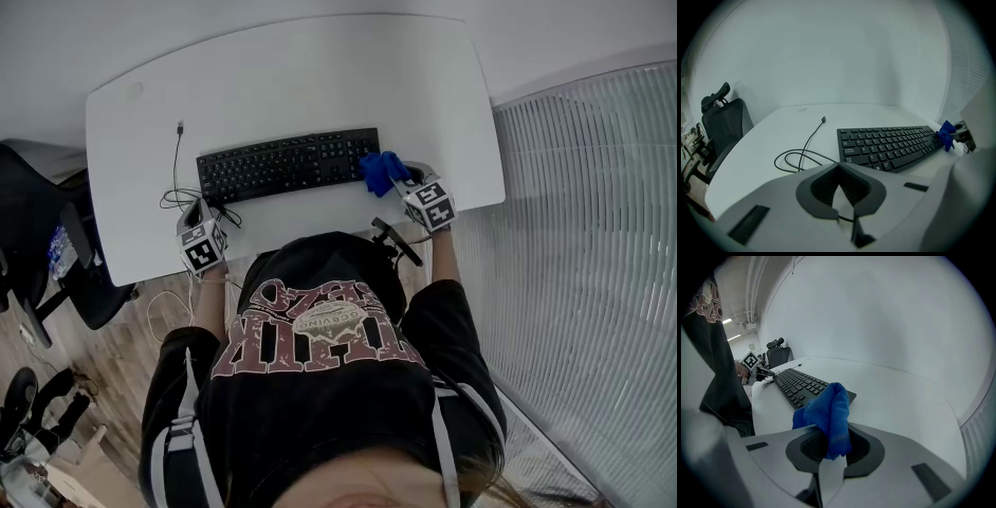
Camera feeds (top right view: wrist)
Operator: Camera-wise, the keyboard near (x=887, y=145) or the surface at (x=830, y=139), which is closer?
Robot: keyboard near (x=887, y=145)
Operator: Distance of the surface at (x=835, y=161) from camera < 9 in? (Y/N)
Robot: Y
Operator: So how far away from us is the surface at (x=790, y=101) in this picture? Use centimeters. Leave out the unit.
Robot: 44.9
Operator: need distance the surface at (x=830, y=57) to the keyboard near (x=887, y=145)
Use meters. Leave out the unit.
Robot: 0.522
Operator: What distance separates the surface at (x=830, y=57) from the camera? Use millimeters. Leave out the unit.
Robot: 349
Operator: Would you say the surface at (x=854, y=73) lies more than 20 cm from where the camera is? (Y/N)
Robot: Y
